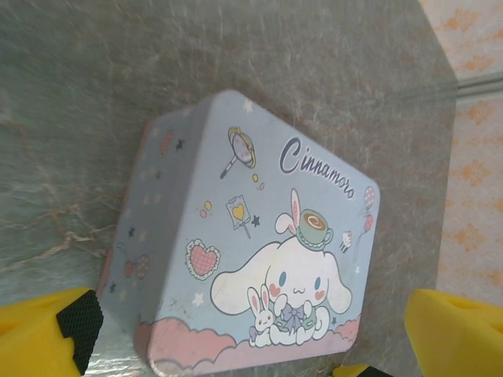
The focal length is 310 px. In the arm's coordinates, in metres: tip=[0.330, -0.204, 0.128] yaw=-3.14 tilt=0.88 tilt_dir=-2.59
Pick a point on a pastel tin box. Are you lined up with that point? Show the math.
Pastel tin box: at (236, 266)
Going straight down, the gripper lands at: (170, 271)
Gap right in the image ≈ 0.034 m
Gap up in the image ≈ -0.005 m
Image right, in the arm's axes = (cos(yaw), sin(yaw)) = (cos(-3.14), sin(-3.14)) = (-1.000, -0.002)
Image up, in the arm's axes = (-sin(yaw), cos(yaw)) = (0.002, -1.000)
Move = gap right × image right + gap up × image up = 0.034 × (-1.000, -0.002) + (-0.005) × (0.002, -1.000) = (-0.034, 0.005) m
Target = tip + move = (0.330, -0.204) + (-0.034, 0.005) = (0.296, -0.199) m
Length of the move = √((-0.034)² + 0.005²) = 0.034 m
Lined up (within 0.02 m)? 0.034 ≥ 0.02, so no
